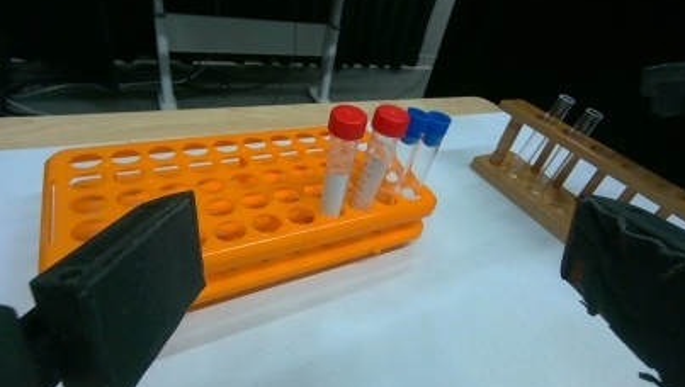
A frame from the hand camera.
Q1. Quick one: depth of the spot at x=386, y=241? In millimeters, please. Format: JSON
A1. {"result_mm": 274}

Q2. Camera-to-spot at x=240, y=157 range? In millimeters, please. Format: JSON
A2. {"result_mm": 274}

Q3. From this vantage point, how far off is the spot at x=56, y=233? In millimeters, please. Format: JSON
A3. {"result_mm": 189}

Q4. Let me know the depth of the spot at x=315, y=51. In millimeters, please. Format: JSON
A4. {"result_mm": 1806}

